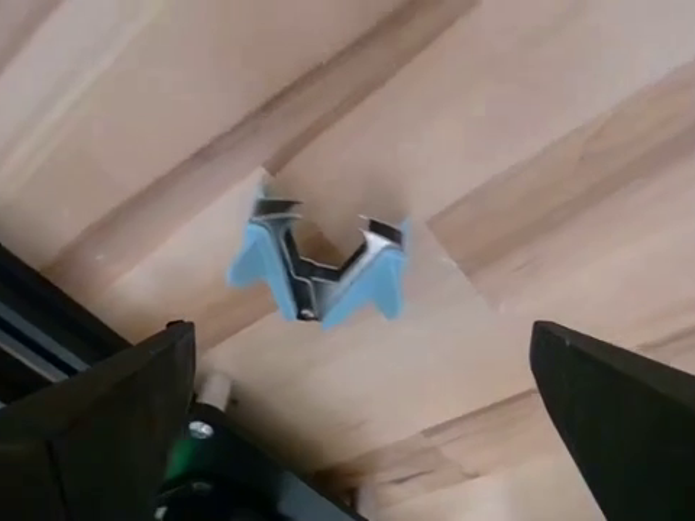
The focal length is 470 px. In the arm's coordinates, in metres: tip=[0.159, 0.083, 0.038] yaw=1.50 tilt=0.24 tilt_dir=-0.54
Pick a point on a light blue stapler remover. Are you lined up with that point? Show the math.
Light blue stapler remover: at (320, 291)
Where the gripper would land: (374, 270)
Gap right in the picture ≈ -0.017 m
Gap up in the picture ≈ -0.016 m
Picture right, in the arm's axes = (cos(yaw), sin(yaw)) = (cos(1.50), sin(1.50)) = (0.071, 0.997)
Picture up, in the arm's axes = (-sin(yaw), cos(yaw)) = (-0.997, 0.071)
Move = gap right · picture right + gap up · picture up = -0.017 · (0.071, 0.997) + (-0.016) · (-0.997, 0.071) = (0.015, -0.018) m
Target = tip + move = (0.159, 0.083) + (0.015, -0.018) = (0.174, 0.065) m
Length of the move = √(0.015² + (-0.018)²) = 0.023 m
Lined up (within 0.02 m)? 0.023 ≥ 0.02, so no
